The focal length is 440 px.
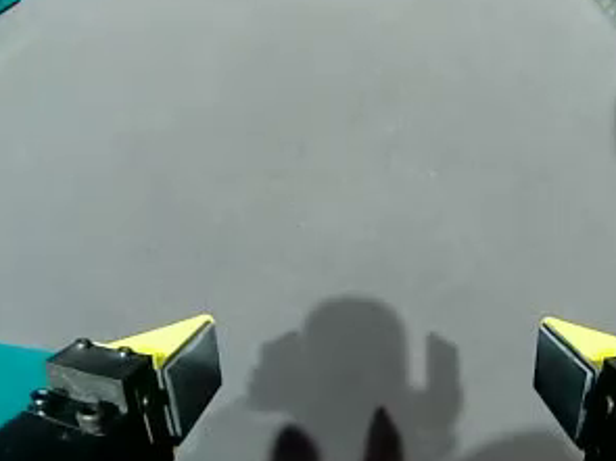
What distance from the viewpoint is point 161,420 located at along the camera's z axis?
81mm

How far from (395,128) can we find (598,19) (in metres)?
0.297

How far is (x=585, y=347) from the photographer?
0.268ft

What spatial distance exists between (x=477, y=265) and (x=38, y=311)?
33.5 centimetres

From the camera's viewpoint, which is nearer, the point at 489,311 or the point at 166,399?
the point at 166,399

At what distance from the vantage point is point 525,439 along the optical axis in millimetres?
263

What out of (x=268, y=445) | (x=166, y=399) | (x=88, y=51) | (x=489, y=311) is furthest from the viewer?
(x=88, y=51)

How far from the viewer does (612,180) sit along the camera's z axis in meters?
0.318

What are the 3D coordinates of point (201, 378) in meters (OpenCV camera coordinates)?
(-0.026, 0.035, 0.098)

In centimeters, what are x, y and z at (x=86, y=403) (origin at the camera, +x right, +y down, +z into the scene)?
(-4.1, 3.2, 6.9)

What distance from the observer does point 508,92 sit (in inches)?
13.57

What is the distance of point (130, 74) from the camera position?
353 mm

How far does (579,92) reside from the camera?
13.56 inches

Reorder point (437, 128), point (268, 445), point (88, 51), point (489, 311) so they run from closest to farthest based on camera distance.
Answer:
point (268, 445), point (489, 311), point (437, 128), point (88, 51)

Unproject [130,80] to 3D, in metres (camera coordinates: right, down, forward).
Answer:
(-0.161, -0.123, 0.351)

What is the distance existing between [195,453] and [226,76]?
290mm

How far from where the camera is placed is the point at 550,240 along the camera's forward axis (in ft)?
1.001

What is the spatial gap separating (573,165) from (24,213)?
0.467 m

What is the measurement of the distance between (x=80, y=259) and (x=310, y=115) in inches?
8.39

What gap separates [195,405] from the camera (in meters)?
0.094

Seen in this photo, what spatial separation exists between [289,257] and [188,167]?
4.05 inches

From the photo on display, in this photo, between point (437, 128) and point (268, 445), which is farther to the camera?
point (437, 128)

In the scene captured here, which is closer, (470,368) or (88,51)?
(470,368)
